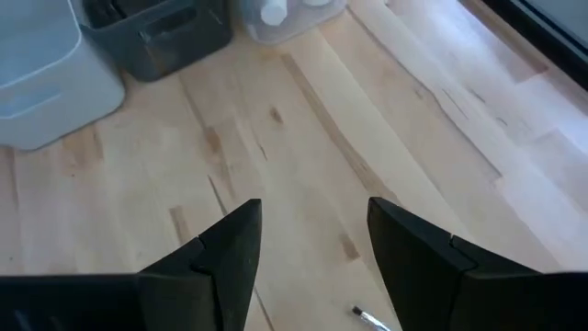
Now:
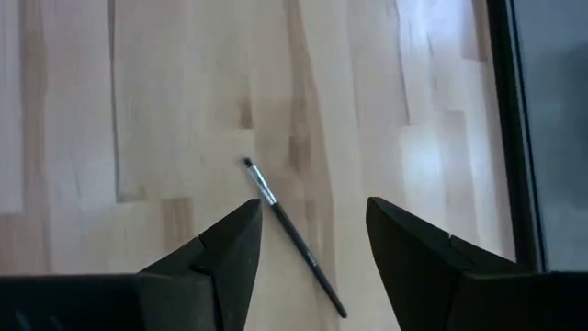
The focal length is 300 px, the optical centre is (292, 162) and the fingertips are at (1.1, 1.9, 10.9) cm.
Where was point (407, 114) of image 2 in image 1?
[492, 166]
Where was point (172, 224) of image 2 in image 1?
out of view
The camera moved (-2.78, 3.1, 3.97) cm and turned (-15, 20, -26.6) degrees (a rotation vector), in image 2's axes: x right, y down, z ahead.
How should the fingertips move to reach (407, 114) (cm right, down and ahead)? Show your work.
Match in image 1: (492, 166)
Lens distortion: small
With the camera's turn undone = (492, 166) rotated by (15, -20, 26.6) degrees = (365, 149)
Disparity in x = 365 - 407 = -42 px
Pixels from centre = 365 - 292 = 73 px
Depth = (focal length × move right - pixels from centre × move ahead) / disparity = (300 × (-2.78) - 73 × 3.97) / (-42) = (-834 - 289.81) / (-42) = -1123.81 / (-42) = 26.8 cm
Right of the camera = (x - centre x) × depth / focal length = (407 - 292) × 26.8 / 300 = 10.3 cm
Down from the camera = (y - centre y) × depth / focal length = (114 - 162) × 26.8 / 300 = -4.3 cm
Offset = (right, down, depth) - fingertips = (10.3, -4.3, 26.8) - (1.1, 1.9, 10.9) = (9.2, -6.2, 15.9) cm
If I closed now, would that point be between the fingertips? no
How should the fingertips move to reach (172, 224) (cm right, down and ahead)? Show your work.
Match in image 1: out of view, so can't triangulate
Depth by eye ≈ 19.3 cm
Right of the camera = (x - centre x) × depth / focal length = (172 - 292) × 19.3 / 300 = -7.7 cm
Down from the camera = (y - centre y) × depth / focal length = (224 - 162) × 19.3 / 300 = 4.0 cm
Offset = (right, down, depth) - fingertips = (-7.7, 4.0, 19.3) - (1.1, 1.9, 10.9) = (-8.8, 2.1, 8.4) cm
If I closed now, would that point be between the fingertips? no
